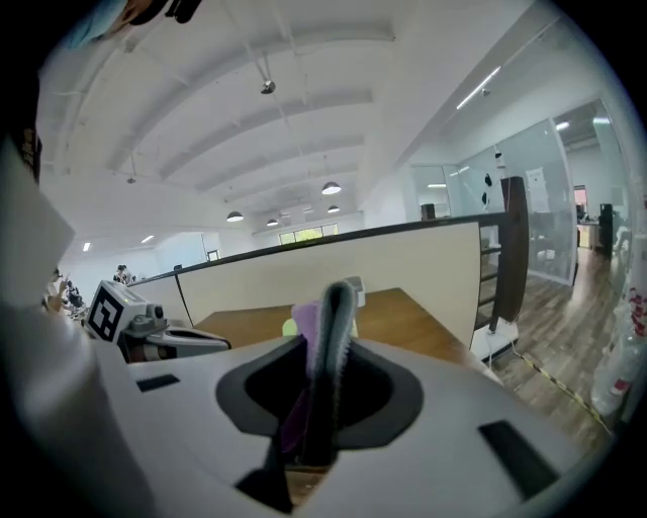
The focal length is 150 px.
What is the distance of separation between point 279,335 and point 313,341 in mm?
445

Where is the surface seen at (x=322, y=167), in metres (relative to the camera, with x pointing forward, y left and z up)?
(4.093, 0.115, 2.726)

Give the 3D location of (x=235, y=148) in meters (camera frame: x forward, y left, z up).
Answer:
(2.695, 2.096, 2.542)

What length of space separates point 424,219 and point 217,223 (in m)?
5.825

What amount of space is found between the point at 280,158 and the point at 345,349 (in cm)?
447.4

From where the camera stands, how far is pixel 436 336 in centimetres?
30.9

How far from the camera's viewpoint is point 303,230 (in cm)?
575.9

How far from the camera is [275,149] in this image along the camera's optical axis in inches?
121.88

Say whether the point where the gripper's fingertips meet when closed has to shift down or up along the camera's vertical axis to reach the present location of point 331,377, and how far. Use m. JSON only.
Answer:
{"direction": "down", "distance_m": 0.018}

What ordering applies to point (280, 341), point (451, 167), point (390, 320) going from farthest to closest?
1. point (451, 167)
2. point (390, 320)
3. point (280, 341)

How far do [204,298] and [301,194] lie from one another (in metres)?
5.322

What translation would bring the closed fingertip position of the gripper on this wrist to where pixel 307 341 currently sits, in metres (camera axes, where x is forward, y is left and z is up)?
(-0.013, 0.006, -0.001)

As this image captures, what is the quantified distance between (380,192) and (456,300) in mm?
3843

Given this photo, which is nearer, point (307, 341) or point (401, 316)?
point (307, 341)

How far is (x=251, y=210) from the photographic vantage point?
5.407m

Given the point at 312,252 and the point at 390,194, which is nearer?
the point at 312,252

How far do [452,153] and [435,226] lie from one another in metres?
3.811

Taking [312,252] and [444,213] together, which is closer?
[312,252]

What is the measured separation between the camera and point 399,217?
10.289 feet

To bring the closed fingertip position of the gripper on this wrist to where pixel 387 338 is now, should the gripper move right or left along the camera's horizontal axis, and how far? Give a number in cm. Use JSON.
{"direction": "right", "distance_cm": 16.6}

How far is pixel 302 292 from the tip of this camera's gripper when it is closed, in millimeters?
599

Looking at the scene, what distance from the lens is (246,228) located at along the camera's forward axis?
5.678 metres

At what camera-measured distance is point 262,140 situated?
2.721 meters

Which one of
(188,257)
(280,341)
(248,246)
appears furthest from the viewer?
(248,246)

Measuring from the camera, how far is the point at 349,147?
3.399m

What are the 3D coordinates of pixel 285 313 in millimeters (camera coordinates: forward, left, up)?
(616, 176, -229)

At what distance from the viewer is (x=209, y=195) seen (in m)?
3.991
